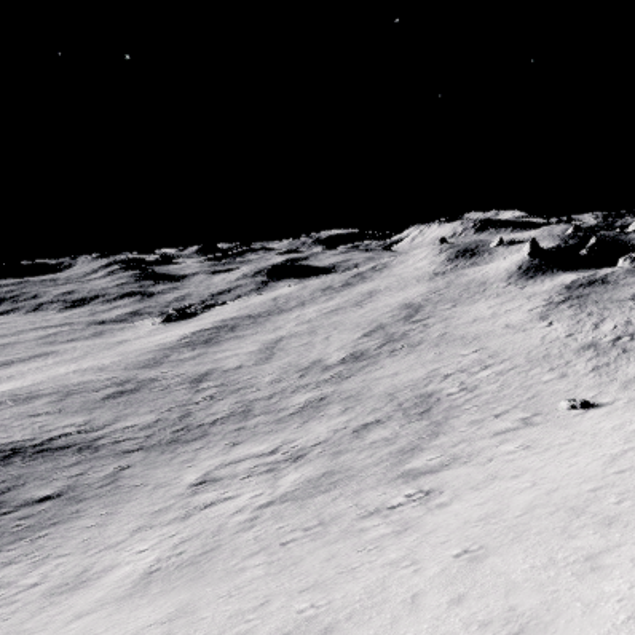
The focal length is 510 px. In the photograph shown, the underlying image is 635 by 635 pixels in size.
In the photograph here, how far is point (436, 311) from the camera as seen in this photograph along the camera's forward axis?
6323 centimetres

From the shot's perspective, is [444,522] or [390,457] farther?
[390,457]

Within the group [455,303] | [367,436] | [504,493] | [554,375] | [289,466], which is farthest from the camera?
[455,303]

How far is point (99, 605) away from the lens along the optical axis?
16.2 metres

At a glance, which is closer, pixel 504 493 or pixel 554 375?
pixel 504 493

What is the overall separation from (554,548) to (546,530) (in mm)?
1167

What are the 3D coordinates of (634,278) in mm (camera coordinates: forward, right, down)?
(59040, 37838, -4423)

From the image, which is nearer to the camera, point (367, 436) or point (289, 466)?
point (289, 466)

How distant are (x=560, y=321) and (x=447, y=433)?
80.9 feet

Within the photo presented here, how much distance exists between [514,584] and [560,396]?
66.0 ft

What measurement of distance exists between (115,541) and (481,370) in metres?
27.2

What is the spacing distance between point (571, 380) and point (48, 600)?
2893 centimetres

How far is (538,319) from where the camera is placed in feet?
159

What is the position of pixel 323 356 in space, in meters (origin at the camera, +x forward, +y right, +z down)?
(53.26, 0.73, 4.33)

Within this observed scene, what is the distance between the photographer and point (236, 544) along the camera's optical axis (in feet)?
60.9

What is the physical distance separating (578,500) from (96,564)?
17719 millimetres

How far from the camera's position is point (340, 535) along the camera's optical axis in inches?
665

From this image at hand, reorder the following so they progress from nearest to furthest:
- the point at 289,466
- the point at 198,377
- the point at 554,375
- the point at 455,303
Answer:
the point at 289,466
the point at 554,375
the point at 198,377
the point at 455,303

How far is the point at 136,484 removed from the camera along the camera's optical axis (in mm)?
28031

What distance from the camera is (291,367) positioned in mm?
51329

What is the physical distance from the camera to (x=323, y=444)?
99.3ft

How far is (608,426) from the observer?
875 inches

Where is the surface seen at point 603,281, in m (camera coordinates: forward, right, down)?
(60.17, 34.78, -4.10)
